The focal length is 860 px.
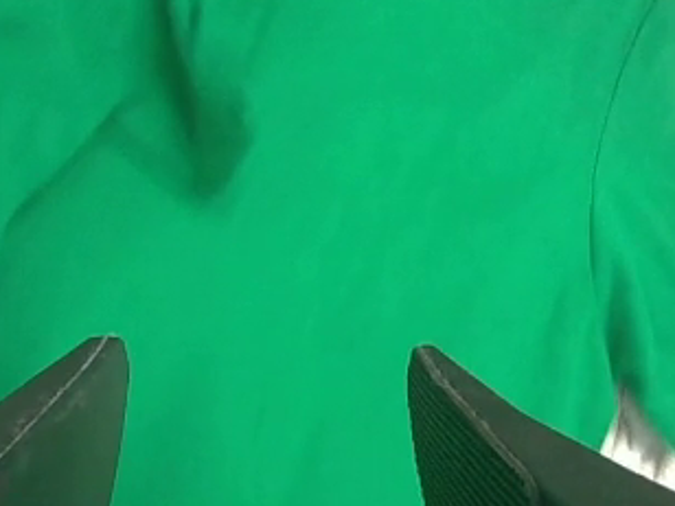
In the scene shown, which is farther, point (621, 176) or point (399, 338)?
point (621, 176)

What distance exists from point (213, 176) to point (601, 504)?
188 millimetres

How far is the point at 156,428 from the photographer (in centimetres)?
23.5

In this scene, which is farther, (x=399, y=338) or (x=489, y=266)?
(x=489, y=266)

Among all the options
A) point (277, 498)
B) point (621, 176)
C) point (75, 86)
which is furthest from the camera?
point (621, 176)

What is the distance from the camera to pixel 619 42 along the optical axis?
1.200 feet

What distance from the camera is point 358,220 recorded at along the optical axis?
11.14 inches

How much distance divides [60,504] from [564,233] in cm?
26.4

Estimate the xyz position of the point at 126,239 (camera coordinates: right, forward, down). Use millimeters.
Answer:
(-59, 235, -4)

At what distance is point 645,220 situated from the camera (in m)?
0.37

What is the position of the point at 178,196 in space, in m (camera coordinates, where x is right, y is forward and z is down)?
(-0.046, 0.245, -0.016)

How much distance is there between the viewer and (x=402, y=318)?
0.29 metres

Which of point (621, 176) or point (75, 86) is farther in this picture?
point (621, 176)

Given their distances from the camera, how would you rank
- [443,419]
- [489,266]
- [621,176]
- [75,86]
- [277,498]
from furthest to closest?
[621,176]
[489,266]
[277,498]
[75,86]
[443,419]

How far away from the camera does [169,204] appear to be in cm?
24.4

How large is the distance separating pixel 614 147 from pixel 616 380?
0.09 metres

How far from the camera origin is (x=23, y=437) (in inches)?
3.72

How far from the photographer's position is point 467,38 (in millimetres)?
319

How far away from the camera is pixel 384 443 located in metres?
0.28

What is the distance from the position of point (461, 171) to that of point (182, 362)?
4.99 inches

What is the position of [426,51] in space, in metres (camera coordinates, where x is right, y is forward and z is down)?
(0.031, 0.307, -0.071)

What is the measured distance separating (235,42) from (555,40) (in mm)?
145

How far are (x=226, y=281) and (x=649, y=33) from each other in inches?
9.02
